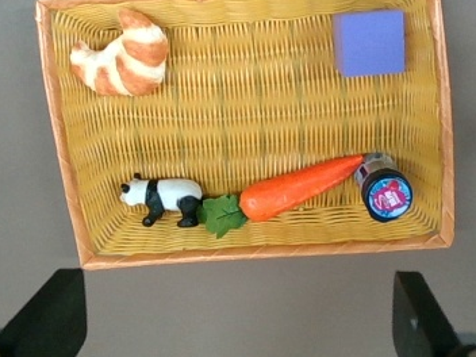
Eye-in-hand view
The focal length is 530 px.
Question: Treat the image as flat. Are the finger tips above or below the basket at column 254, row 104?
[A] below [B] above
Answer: [A] below

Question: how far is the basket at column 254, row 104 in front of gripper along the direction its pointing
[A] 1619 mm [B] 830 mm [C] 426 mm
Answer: [C] 426 mm

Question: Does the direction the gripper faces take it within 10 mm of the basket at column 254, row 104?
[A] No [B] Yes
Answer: [A] No

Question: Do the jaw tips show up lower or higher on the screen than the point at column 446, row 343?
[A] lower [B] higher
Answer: [B] higher

